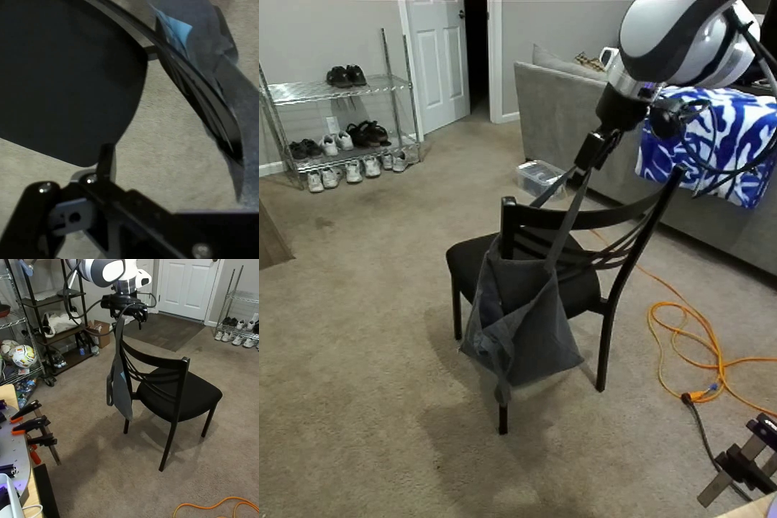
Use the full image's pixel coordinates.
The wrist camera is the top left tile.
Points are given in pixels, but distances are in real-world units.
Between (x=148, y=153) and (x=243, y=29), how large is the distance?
74.5cm

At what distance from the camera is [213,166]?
4.843 ft

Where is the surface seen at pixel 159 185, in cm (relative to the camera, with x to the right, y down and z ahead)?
(17.8, 33.7, 157.1)

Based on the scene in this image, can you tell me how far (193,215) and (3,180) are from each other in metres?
1.605

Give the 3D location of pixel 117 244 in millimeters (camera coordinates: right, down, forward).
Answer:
(-4, 43, 99)

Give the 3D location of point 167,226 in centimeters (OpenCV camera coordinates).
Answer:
(1.2, 3.0, 8.0)

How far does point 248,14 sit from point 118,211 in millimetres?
1106

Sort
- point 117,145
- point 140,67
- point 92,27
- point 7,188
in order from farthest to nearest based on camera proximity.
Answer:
point 7,188 > point 117,145 > point 140,67 > point 92,27

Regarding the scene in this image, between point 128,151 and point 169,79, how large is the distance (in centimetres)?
45.4

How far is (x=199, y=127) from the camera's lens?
51.69 inches

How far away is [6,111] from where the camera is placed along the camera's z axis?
0.680 m

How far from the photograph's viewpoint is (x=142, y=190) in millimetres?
1592

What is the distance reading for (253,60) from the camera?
43.09 inches

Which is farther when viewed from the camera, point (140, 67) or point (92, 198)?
point (140, 67)

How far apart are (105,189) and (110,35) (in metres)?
0.532

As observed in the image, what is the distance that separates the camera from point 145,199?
9.5 cm

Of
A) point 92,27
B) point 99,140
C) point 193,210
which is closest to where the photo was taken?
point 92,27

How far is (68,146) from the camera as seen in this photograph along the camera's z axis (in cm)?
74.8

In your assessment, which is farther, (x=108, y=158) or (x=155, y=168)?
(x=155, y=168)

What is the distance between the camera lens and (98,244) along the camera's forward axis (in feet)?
0.357

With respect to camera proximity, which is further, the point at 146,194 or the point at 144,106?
the point at 146,194

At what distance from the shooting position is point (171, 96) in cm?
120.8

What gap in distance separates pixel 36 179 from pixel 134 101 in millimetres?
1036
